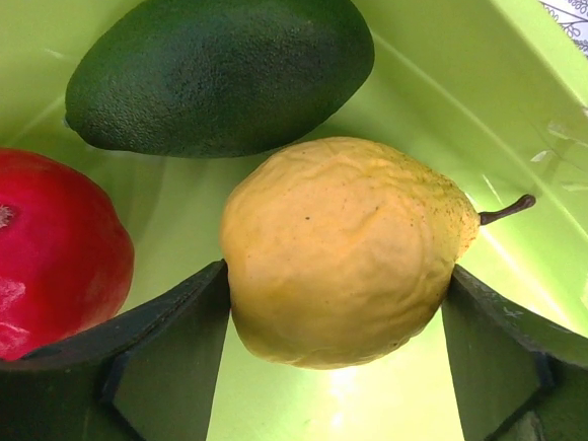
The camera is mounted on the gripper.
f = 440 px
If the dark green fruit at [233, 61] were pushed sideways until it fit snugly against the yellow pear, which way would it travel in the photo, left or right?

right

To set a sponge in the same half of the image as the red fruit at [21, 248], should the robot put it in the left or right half?

left

If I poke the left side of the dark green fruit at [233, 61], as seen in the image, does it move closer to the red fruit at [21, 248]?

no

Cutting away the image from the bottom up, is the red fruit at [21, 248] gone before the dark green fruit at [233, 61]?

yes

Starting a slow upward pan at the bottom of the picture, which would a viewer see before the other: the yellow pear or the dark green fruit at [233, 61]?

the yellow pear

